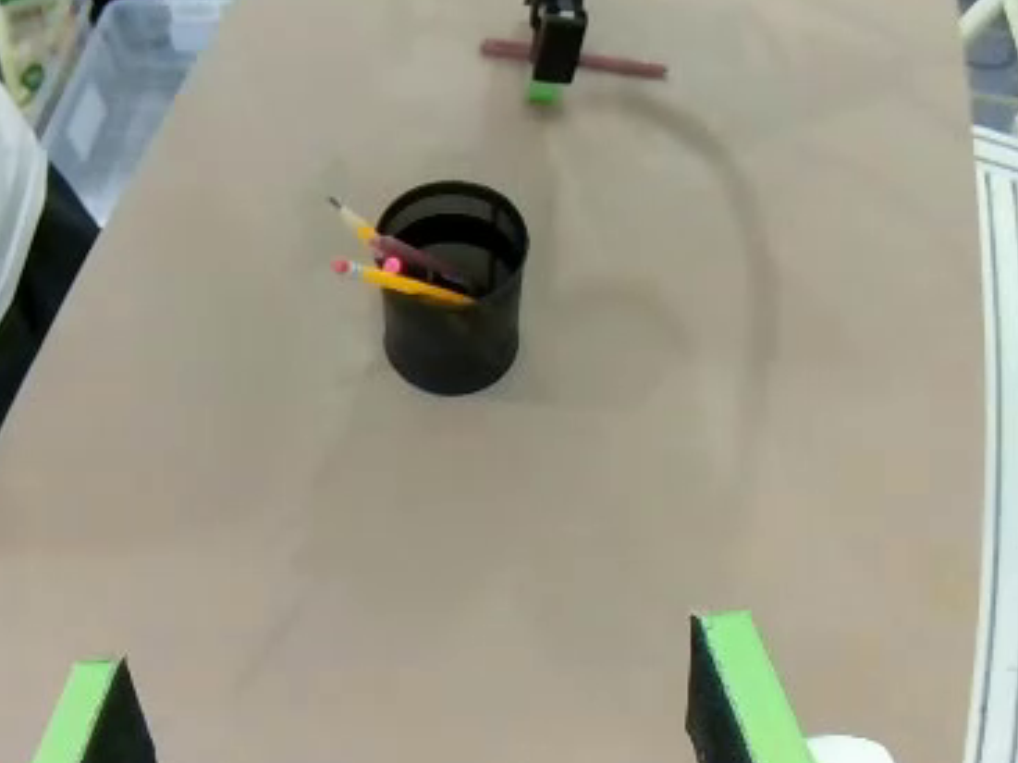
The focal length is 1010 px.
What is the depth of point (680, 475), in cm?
56.7
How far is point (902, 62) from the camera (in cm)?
72.1
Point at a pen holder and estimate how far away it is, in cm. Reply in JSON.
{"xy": [447, 348], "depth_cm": 55.4}
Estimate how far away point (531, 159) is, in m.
0.680
